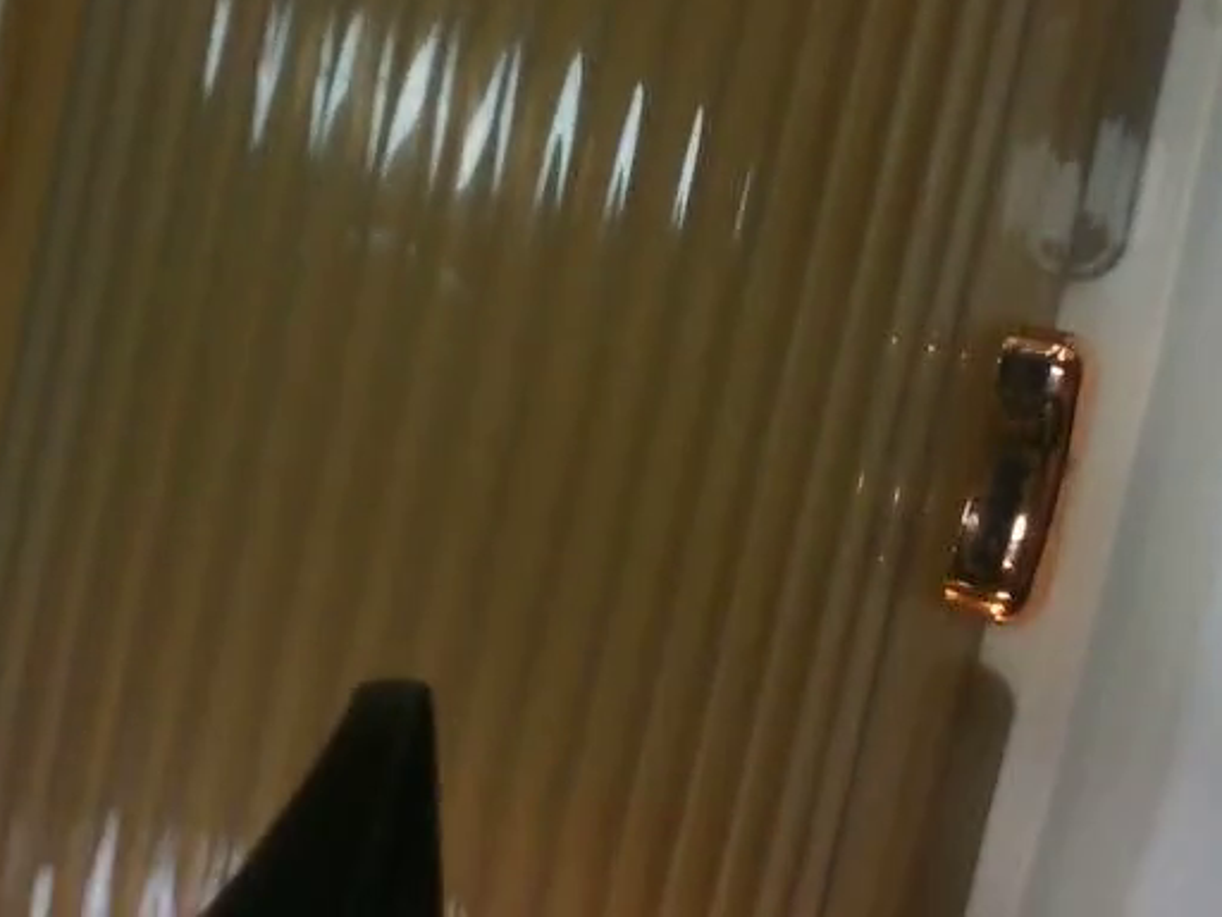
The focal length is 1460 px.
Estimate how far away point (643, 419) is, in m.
0.23
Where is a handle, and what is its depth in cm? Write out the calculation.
Position in the image: (1013, 474)
Edges: (983, 614), (1052, 331)
Size in the image = √((1052 − 983)² + (614 − 331)²) = 291 px
Physical size ≈ 4.4 cm
Distance = focal length × physical size ÷ size in the image = 1460 × 4.4 ÷ 291 = 22.1 cm
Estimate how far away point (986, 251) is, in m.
0.22
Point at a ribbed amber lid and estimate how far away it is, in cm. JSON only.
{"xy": [488, 366], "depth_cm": 22.5}
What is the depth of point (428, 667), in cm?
23.1
